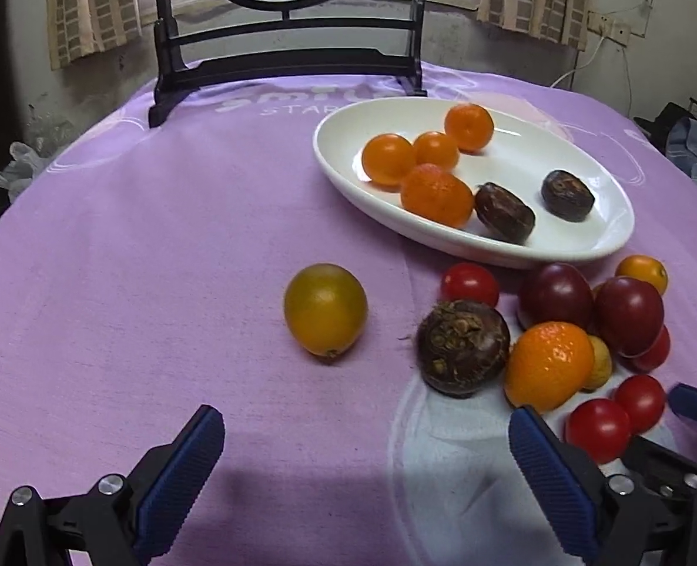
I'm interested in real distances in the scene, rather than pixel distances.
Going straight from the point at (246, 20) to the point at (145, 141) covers 81.3 cm.
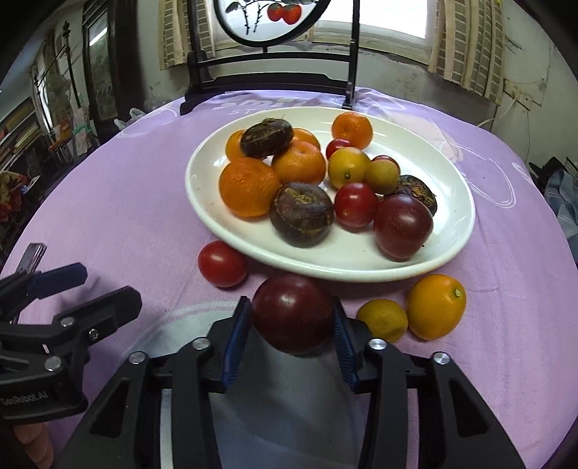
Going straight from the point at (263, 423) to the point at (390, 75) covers 111.5 cm.
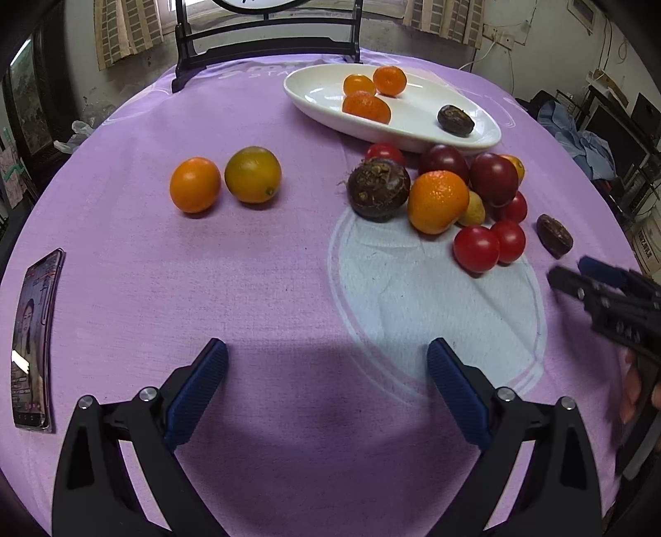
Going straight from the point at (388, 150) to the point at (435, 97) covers 23.0 cm.
